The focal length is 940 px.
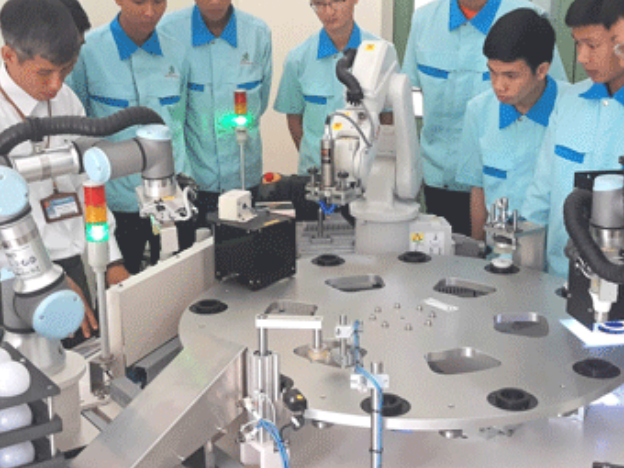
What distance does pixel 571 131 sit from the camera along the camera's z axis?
98.6 inches

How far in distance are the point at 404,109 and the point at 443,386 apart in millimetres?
957

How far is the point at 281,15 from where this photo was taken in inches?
190

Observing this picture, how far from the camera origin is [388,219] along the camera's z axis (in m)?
2.56

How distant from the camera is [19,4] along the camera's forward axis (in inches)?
95.8

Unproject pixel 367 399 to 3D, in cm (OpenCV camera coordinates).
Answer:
(10, 29, 167)

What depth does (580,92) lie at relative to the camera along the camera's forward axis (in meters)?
2.52

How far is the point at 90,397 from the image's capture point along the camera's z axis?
199cm

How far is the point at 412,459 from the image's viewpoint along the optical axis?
175cm

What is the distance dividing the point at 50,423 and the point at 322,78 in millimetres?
2440

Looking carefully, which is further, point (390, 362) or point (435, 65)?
point (435, 65)

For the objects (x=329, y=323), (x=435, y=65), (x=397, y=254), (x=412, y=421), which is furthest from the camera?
(x=435, y=65)

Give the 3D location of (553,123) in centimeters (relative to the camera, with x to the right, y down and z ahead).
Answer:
(66, -30, 259)

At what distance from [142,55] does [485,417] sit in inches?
84.5

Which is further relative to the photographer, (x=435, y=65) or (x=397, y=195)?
(x=435, y=65)

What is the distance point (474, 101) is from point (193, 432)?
1.87m

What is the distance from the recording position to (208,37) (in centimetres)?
350

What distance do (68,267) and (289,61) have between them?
1463 mm

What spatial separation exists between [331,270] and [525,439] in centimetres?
79

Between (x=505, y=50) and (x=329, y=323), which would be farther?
(x=505, y=50)

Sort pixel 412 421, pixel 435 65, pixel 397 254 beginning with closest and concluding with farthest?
pixel 412 421 → pixel 397 254 → pixel 435 65

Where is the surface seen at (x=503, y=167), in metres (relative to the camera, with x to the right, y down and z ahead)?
(0.60, -0.21, 2.94)

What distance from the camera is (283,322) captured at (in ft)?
5.34
